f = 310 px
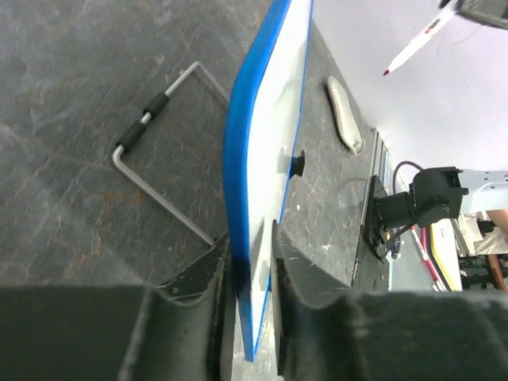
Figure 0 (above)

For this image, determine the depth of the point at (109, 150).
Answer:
21.2 centimeters
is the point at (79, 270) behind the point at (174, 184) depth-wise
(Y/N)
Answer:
N
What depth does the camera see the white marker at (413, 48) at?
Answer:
26.3 centimeters
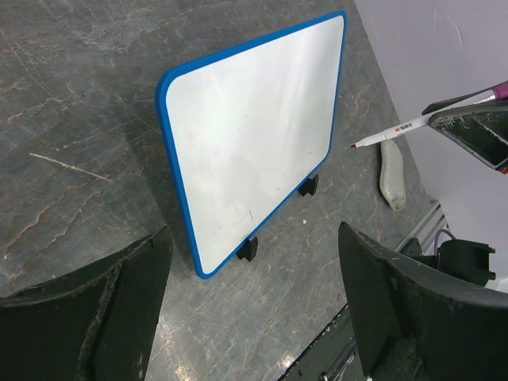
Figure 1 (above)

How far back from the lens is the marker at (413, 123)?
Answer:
29.1 centimeters
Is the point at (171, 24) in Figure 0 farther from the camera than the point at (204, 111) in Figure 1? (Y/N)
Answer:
Y
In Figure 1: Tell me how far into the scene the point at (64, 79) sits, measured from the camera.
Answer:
29.4 centimeters
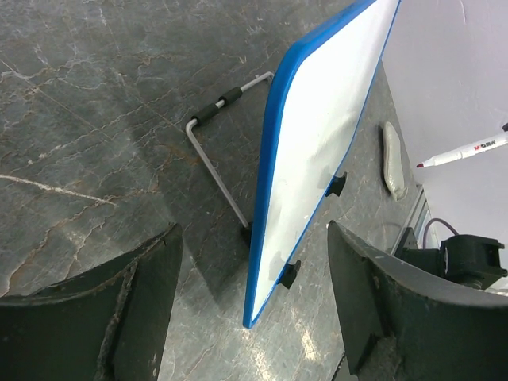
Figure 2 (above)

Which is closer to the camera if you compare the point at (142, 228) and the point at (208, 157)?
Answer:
the point at (142, 228)
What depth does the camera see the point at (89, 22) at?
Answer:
20.5 centimeters
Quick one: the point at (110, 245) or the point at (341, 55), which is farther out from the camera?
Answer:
the point at (110, 245)
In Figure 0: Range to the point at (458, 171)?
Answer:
52.1 centimeters
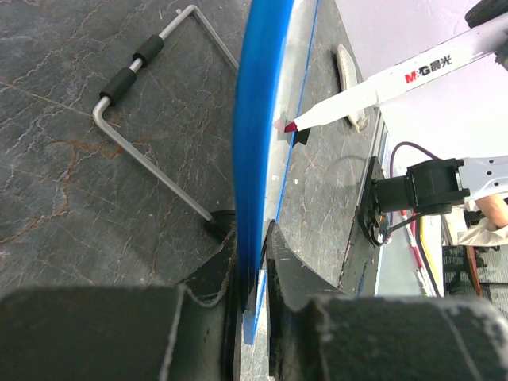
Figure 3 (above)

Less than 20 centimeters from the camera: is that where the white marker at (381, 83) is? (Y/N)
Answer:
Y
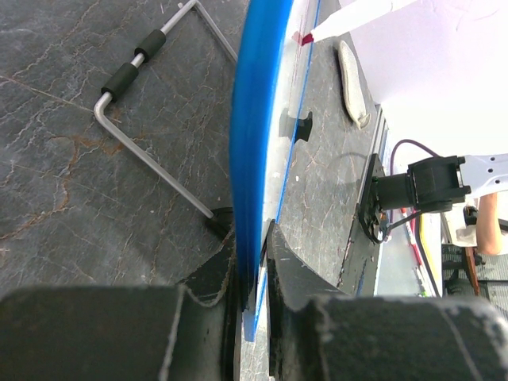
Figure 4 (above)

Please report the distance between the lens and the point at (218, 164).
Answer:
25.2 centimeters
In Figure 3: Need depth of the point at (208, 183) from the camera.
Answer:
24.3 centimeters
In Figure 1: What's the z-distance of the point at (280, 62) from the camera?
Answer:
29.6 centimeters
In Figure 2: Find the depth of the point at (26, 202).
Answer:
16.4 centimeters
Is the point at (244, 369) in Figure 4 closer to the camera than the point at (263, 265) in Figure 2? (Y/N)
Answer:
N
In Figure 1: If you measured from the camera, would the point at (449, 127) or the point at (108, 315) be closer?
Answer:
the point at (108, 315)
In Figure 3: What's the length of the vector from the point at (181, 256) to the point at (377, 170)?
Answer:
52.5 centimeters
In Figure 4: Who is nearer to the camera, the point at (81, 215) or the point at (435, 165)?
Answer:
the point at (81, 215)
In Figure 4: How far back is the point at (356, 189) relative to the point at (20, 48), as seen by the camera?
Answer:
37.2 centimeters
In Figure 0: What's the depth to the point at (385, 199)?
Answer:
59.0 centimeters
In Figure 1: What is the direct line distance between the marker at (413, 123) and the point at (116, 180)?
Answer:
29.1 centimeters
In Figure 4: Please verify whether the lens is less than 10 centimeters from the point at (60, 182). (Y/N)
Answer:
N
